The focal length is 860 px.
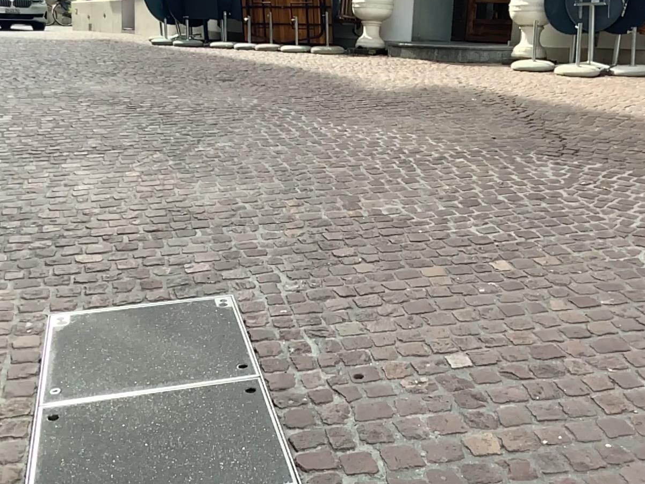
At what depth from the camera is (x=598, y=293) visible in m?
3.24

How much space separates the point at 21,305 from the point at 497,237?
2.03 meters

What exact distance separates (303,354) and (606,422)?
3.12ft

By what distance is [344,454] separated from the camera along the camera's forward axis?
2246mm

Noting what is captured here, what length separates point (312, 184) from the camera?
467cm

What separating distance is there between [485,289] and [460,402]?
0.87m

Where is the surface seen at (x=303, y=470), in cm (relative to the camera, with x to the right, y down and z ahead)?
(-5, 58, 219)

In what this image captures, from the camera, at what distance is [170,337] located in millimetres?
2911

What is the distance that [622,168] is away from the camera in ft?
16.2

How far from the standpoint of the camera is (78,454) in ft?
7.45

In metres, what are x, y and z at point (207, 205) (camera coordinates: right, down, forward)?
(-0.58, -0.19, 4.32)

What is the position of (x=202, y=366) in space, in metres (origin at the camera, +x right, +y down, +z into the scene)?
(-0.38, 0.39, 2.72)

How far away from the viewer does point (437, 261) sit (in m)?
3.57

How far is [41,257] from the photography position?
11.9ft

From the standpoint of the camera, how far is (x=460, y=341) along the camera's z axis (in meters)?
2.86
